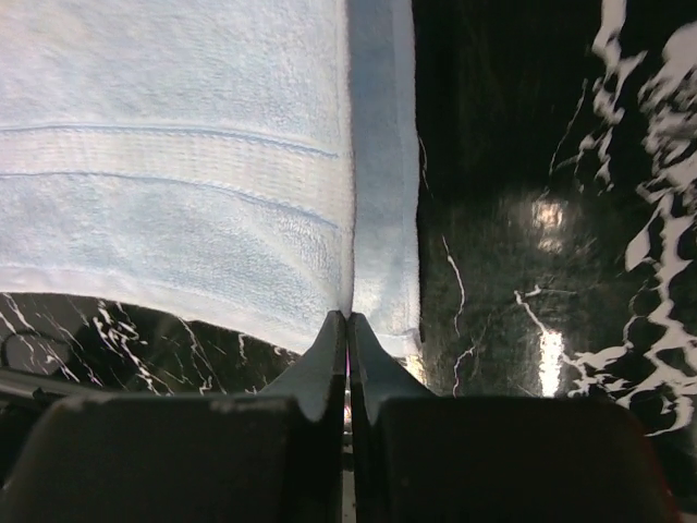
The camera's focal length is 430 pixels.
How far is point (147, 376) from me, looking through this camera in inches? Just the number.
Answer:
13.7
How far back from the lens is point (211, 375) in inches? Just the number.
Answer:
12.1
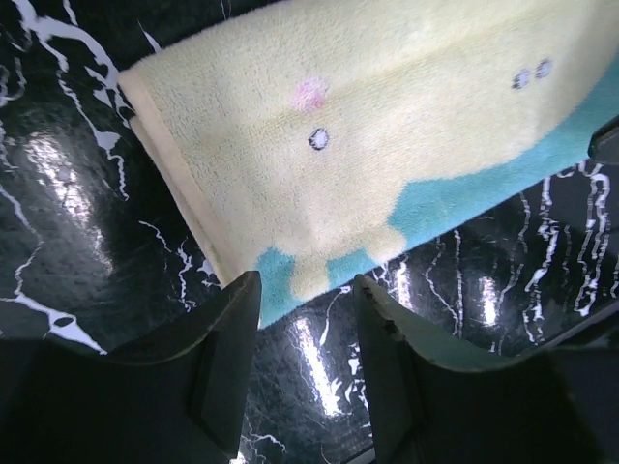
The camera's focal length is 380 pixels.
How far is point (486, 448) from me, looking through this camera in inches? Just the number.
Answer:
1.9
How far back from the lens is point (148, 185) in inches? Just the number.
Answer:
6.1
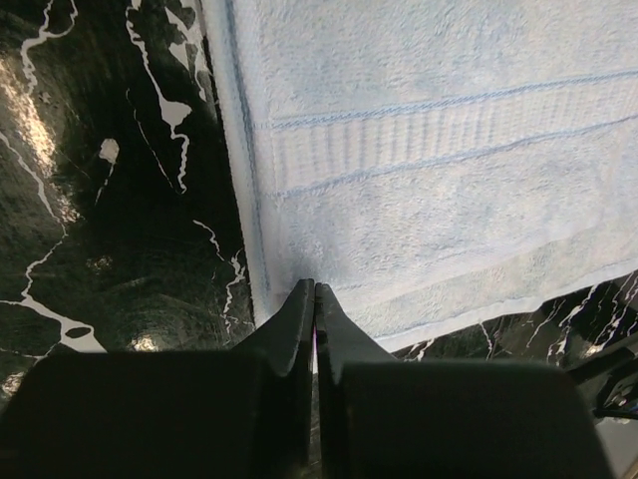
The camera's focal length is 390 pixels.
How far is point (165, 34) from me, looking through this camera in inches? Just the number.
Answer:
3.9
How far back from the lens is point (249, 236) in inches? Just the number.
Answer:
5.3
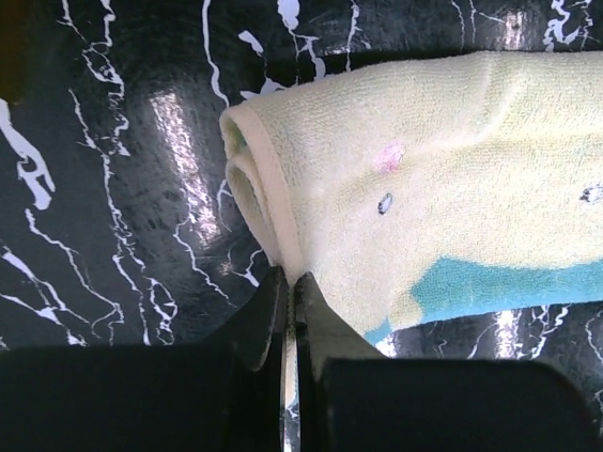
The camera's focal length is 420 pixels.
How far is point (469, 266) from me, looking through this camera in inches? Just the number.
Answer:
7.9
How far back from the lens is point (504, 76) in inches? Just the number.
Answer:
6.4
